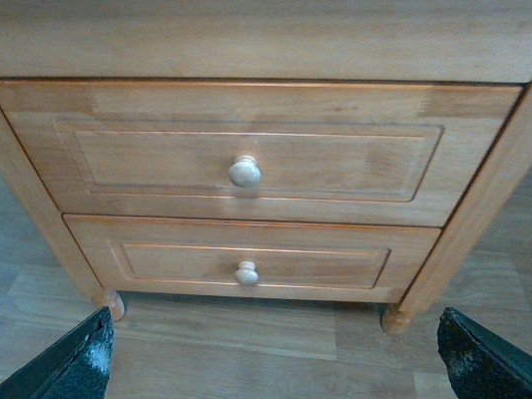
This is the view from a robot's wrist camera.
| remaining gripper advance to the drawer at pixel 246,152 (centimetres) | 23 |
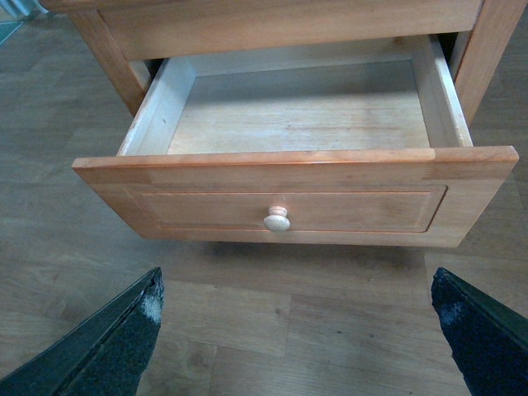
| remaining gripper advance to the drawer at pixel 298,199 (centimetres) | 18 |
